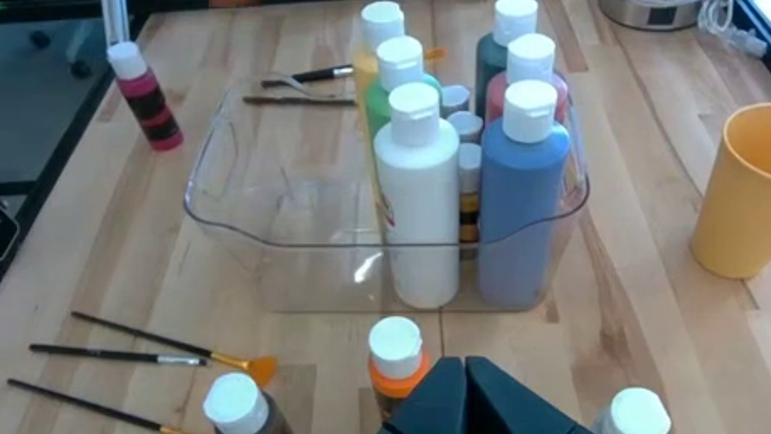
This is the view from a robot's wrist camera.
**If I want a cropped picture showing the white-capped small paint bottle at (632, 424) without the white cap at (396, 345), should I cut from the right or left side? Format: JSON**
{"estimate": "left"}

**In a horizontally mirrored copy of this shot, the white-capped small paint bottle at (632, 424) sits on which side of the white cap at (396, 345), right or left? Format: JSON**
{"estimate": "left"}

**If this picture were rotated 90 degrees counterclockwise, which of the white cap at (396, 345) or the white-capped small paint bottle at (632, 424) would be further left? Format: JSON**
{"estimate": "the white cap"}

